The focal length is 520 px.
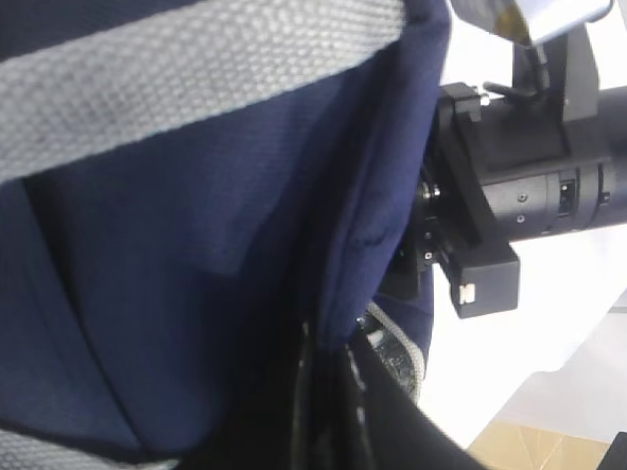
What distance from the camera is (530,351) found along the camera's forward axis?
1.563ft

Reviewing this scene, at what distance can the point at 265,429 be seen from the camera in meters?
0.076

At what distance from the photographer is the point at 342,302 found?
0.104m

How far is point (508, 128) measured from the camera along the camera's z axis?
0.717 ft

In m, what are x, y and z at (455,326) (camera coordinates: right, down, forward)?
(0.111, 0.071, 0.412)

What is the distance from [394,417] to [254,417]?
21mm

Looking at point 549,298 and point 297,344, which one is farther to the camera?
point 549,298

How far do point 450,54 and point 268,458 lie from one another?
1.415ft

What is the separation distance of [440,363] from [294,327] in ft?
1.020

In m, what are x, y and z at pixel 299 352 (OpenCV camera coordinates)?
(-0.003, 0.022, 0.100)

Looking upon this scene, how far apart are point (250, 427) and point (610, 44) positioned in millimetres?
727

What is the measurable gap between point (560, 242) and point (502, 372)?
0.521 ft

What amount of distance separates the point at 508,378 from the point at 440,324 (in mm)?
101

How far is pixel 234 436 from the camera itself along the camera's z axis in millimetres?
74

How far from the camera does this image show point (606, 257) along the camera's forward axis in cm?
58.5

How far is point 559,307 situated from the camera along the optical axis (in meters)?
0.512

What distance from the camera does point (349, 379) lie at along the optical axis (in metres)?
0.091

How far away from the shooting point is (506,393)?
0.448 meters

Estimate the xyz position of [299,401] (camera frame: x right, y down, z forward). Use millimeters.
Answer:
(-2, 27, 84)
